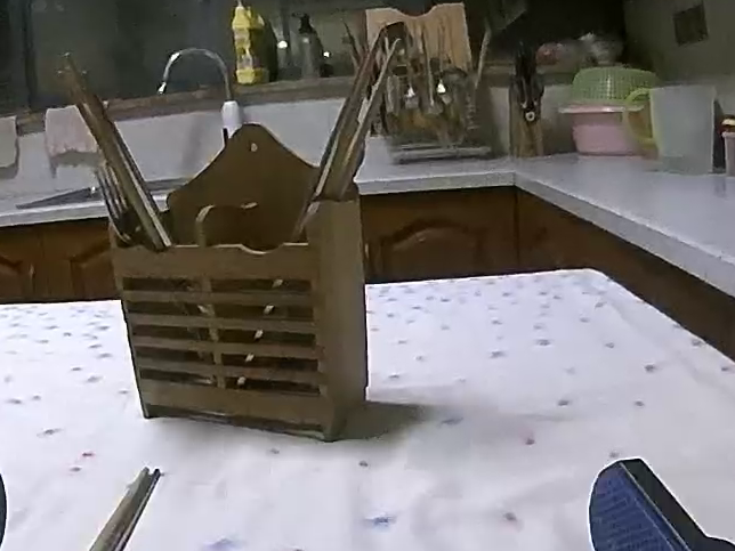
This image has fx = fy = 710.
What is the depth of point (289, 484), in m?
0.352
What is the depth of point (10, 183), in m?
2.091
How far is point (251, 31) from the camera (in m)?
1.934
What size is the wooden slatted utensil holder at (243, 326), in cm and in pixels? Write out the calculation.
Real size ≈ 18.6 cm
Opposite edges: (234, 136), (244, 421)
Apparent size = √((244 - 234)² + (421 - 136)²) = 285 px
